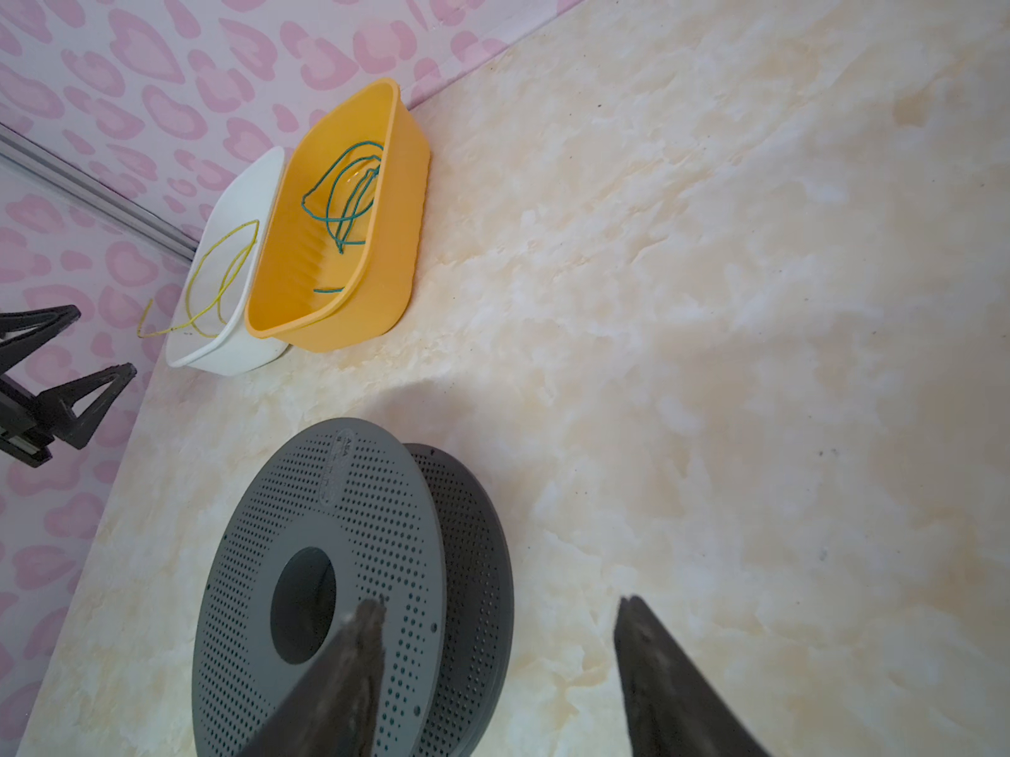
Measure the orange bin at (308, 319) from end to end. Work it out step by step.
True size ≈ 24.9 cm
Edges: (314, 351), (386, 78)
Size in the image = √((386 - 314)² + (351 - 78)²) = 282 px
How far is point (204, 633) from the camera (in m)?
0.269
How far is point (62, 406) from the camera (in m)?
0.385
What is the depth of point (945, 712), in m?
0.148
